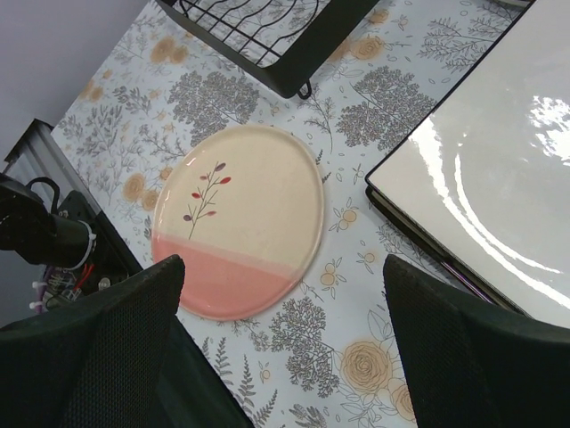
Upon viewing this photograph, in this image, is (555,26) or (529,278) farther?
(555,26)

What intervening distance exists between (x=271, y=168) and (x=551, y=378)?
330 mm

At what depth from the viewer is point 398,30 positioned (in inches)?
13.90

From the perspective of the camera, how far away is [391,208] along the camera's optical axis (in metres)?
0.278

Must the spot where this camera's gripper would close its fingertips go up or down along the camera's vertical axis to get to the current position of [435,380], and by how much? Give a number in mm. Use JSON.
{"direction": "down", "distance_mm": 26}

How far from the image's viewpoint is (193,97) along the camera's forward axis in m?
0.459

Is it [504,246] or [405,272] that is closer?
[405,272]

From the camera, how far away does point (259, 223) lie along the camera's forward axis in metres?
0.355

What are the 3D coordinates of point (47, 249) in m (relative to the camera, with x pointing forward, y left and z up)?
(0.394, 0.270, -0.035)

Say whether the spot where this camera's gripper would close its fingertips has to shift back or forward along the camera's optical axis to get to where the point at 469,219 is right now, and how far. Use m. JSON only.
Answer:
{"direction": "forward", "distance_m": 0.105}

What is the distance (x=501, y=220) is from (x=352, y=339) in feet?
0.480

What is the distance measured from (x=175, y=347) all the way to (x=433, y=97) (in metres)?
0.352

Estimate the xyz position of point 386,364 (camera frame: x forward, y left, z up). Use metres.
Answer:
(0.274, -0.079, -0.115)

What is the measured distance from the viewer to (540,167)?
25.2 cm

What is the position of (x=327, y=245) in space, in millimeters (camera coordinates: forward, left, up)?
(322, -39, -25)

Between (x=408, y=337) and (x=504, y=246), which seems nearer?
(x=408, y=337)

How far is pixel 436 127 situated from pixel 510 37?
8.8 cm

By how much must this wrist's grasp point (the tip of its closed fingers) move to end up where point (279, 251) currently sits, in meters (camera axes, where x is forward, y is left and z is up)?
(0.188, 0.004, -0.013)

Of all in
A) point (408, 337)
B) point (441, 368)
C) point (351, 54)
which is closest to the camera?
point (441, 368)

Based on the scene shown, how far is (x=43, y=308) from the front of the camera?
1.547 feet

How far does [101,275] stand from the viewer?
1.413 ft

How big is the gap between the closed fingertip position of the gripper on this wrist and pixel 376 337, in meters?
0.171

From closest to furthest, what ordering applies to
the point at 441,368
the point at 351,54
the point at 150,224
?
the point at 441,368 < the point at 351,54 < the point at 150,224

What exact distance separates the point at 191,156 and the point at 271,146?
0.342ft

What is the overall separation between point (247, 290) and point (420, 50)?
0.286m

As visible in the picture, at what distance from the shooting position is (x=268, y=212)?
0.356m

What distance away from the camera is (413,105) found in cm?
32.4
